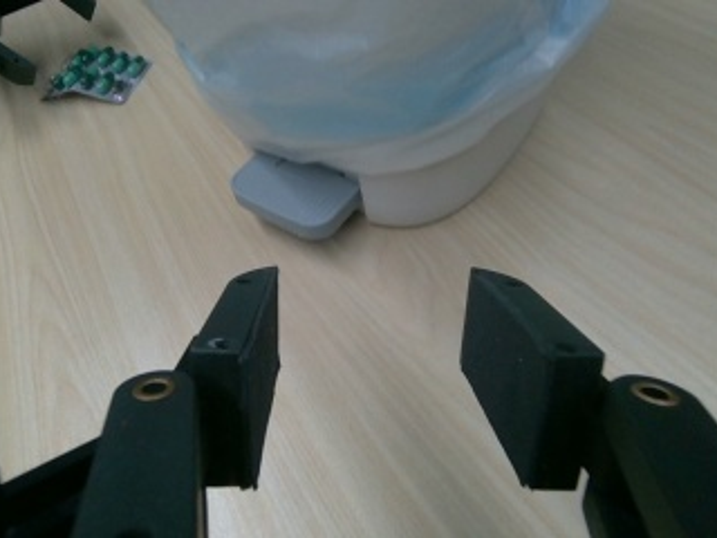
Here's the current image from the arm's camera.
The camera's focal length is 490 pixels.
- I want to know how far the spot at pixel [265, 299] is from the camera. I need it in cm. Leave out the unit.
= 9.1
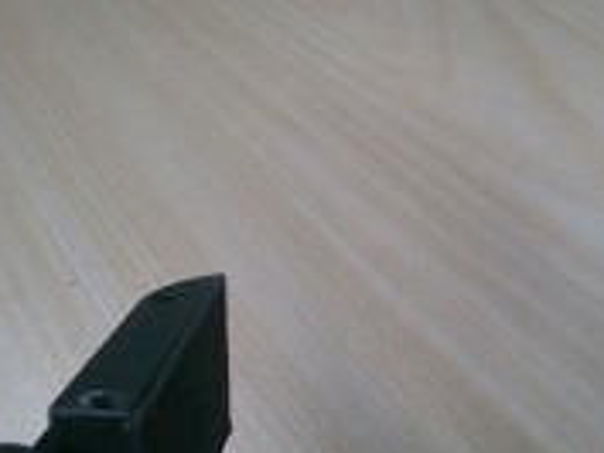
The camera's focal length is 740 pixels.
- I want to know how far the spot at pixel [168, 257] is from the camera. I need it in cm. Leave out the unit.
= 16.7
